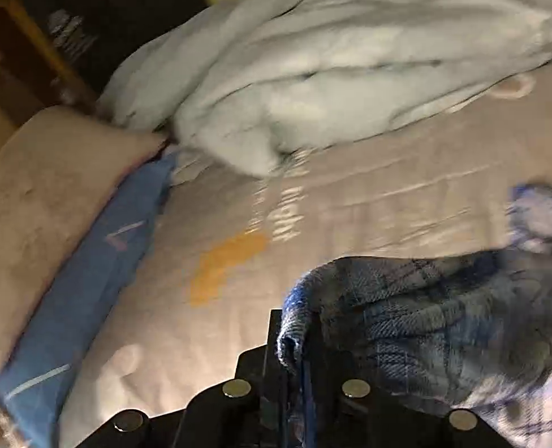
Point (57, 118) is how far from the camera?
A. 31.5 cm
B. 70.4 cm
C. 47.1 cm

B.

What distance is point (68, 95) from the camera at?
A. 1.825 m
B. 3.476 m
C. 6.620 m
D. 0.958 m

D.

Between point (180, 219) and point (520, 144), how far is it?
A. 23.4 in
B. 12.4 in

A.

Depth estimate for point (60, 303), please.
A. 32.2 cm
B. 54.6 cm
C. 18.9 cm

B.

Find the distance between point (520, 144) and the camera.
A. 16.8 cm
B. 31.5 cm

B.

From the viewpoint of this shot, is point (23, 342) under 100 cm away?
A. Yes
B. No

A.

